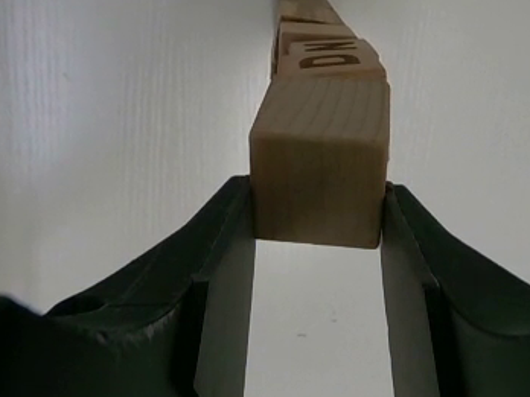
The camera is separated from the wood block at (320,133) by 12.8 cm.
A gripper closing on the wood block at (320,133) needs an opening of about 2.9 cm.
